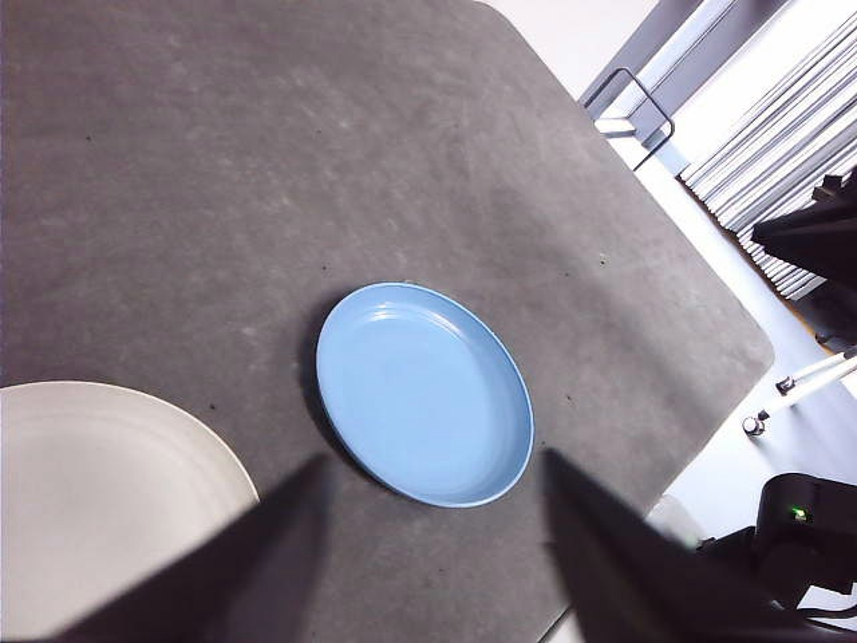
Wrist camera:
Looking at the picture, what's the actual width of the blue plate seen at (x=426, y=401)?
19 cm.
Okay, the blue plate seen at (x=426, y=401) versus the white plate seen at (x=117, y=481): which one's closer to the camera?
The white plate.
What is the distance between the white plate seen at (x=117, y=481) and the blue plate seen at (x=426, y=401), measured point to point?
23 cm.
